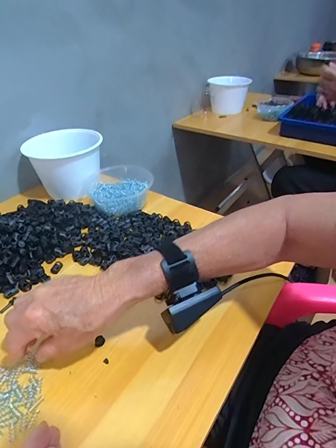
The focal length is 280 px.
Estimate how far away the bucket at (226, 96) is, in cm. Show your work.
Opposite edges: (207, 81), (252, 81)
Physical size ≈ 18.2 cm
Size in pixels = 252 - 207 = 45 px
Distance from the camera = focal length × physical size / size in pixels = 280 × 18.2 / 45 = 113.2 cm
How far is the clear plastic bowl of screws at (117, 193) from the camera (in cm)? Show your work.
Opposite edges: (89, 192), (148, 192)
Physical size ≈ 12.6 cm
Size in pixels = 148 - 89 = 59 px
Distance from the camera = focal length × physical size / size in pixels = 280 × 12.6 / 59 = 59.8 cm
